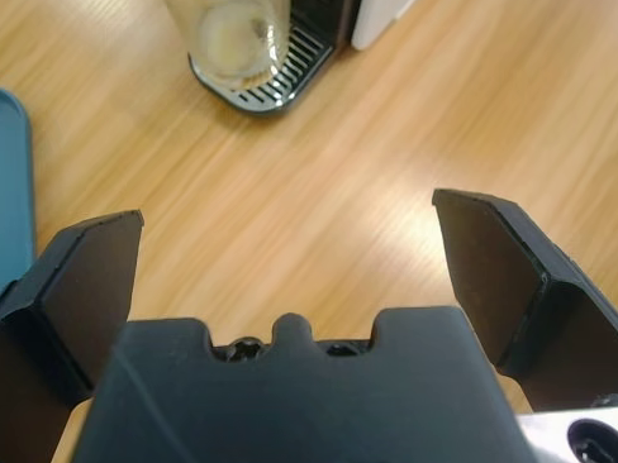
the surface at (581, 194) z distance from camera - 11 inches
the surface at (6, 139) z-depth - 10 inches
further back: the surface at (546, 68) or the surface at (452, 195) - the surface at (546, 68)
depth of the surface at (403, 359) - 2 inches
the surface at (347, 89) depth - 11 inches
